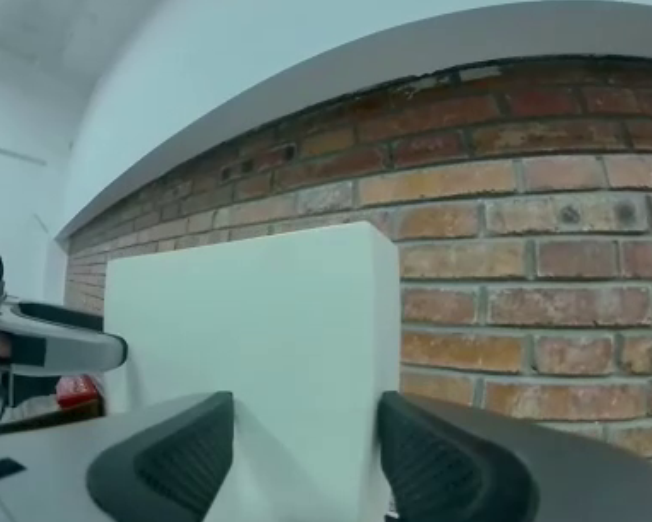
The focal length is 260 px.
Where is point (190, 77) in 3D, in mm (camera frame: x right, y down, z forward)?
(-321, -457, 507)

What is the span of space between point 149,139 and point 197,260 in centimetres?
69.0

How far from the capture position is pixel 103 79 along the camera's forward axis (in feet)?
4.85

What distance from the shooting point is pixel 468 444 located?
0.05m

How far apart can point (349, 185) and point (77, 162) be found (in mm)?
2026

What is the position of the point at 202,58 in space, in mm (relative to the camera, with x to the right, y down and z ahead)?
(-289, -501, 496)

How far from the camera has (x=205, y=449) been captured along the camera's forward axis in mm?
68

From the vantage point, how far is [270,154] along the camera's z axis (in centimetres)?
52.9

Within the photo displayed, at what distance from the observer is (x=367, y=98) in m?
0.43

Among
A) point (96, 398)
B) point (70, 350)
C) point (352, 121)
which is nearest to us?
point (70, 350)

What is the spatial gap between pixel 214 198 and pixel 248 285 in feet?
1.93

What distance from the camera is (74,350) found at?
0.11 m

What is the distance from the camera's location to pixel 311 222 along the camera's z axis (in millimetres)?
455

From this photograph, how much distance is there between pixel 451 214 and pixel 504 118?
0.17m

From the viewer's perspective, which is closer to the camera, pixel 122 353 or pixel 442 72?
pixel 122 353

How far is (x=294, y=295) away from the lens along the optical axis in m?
0.10

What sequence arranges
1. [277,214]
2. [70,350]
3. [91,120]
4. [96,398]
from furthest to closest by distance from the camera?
[91,120] → [96,398] → [277,214] → [70,350]

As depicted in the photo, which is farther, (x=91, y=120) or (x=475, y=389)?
(x=91, y=120)

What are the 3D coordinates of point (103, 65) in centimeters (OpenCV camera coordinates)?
(-214.9, -200.3, 166.3)

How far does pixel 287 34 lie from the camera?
35.6cm

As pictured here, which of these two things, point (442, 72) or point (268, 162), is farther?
point (268, 162)

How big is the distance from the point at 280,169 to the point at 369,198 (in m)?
0.21

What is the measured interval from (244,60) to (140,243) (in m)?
0.73
